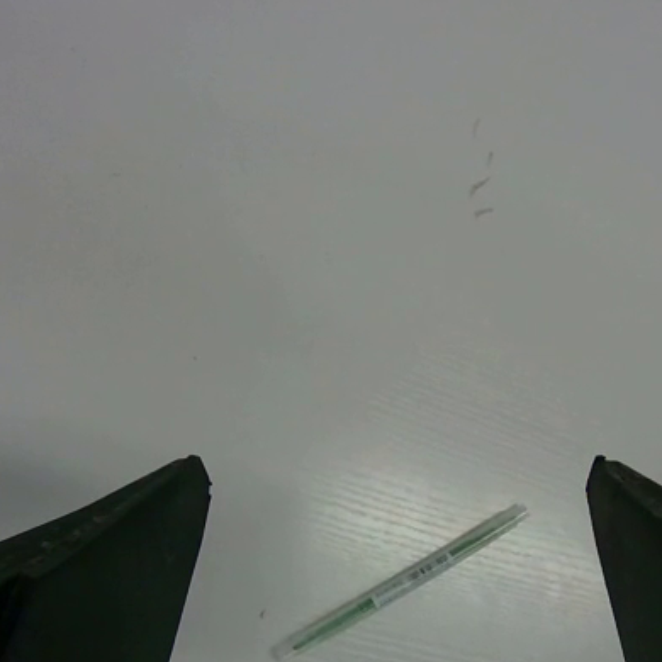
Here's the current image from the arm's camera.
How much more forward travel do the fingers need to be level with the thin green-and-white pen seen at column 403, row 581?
About 0.068m.
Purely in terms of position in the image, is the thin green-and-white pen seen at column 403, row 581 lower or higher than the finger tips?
Lower.
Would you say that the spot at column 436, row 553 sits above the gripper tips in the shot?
No.
